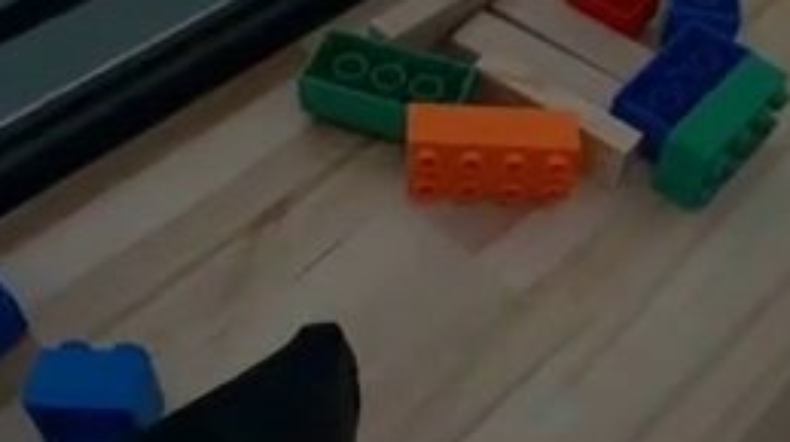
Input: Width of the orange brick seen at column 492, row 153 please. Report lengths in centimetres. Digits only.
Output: 3.5
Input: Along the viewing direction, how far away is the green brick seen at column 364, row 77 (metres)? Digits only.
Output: 0.393
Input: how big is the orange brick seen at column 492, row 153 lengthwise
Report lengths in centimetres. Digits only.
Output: 6.4
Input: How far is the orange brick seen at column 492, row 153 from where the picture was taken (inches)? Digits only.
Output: 14.4
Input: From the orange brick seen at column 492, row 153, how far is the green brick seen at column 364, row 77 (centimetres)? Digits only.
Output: 6.7
